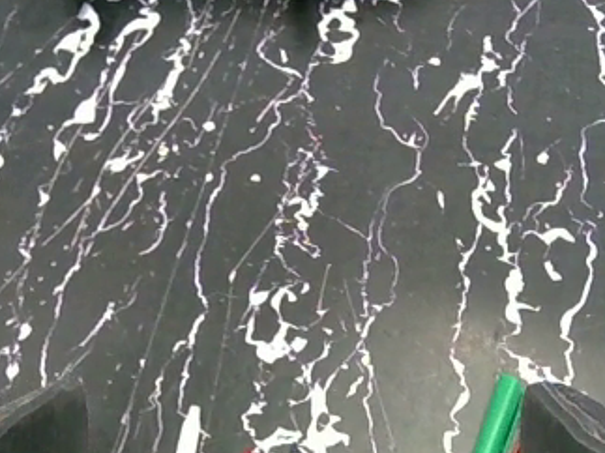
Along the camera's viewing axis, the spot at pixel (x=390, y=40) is 17.8 inches out.
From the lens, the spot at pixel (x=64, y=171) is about 17.3 inches away.
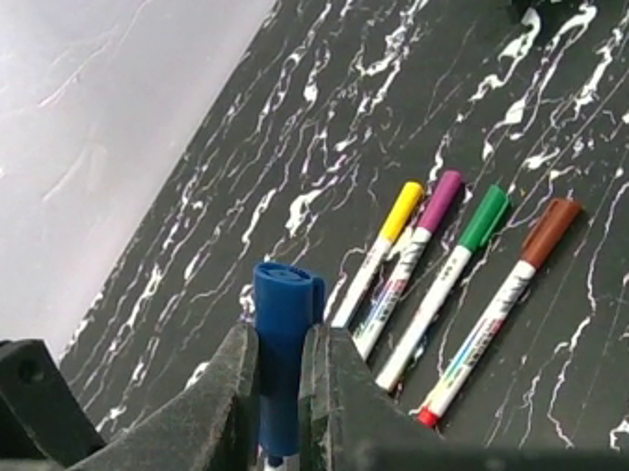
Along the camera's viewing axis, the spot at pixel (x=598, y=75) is 16.9 inches out.
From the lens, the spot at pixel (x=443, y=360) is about 15.6 inches away.
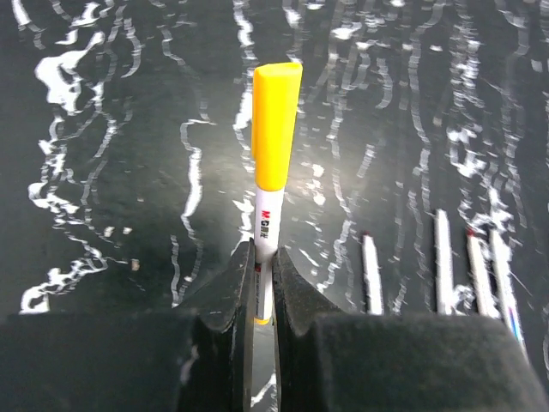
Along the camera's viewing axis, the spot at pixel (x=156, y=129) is 9.1 inches out.
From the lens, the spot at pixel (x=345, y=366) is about 1.2 inches away.
